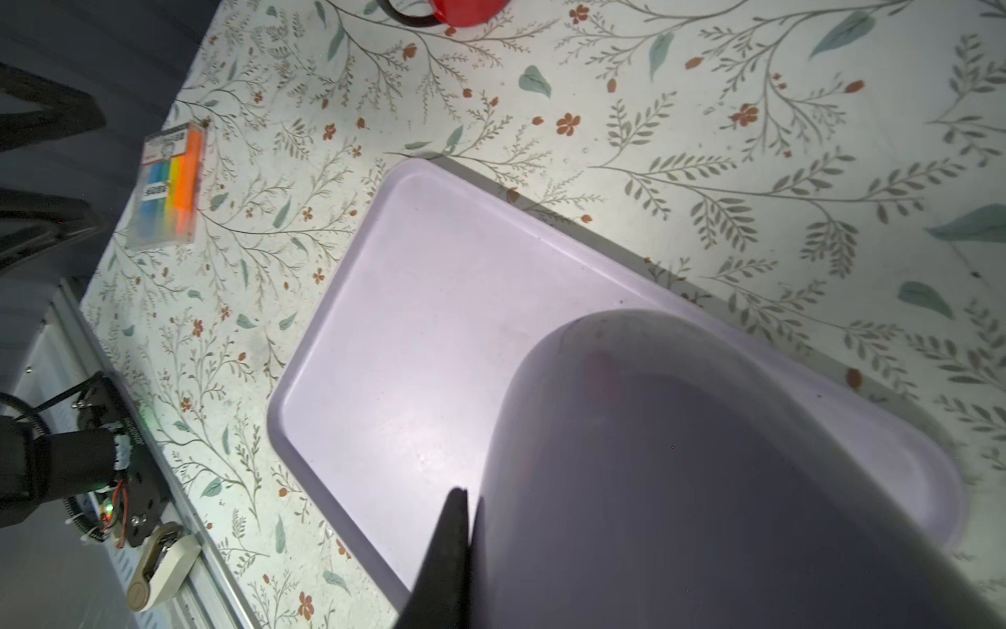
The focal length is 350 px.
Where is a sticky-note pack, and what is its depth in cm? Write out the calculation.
Location: (169, 185)
Edges: (159, 246), (172, 128)
Size in the image = √((172 − 159)² + (246 − 128)²) = 119 px
Actual size ≈ 13.5 cm
Distance = focal length × actual size ÷ size in the image = 350 × 13.5 ÷ 119 = 39.7 cm
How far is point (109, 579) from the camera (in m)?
0.39
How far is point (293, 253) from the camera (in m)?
0.35
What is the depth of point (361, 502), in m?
0.28
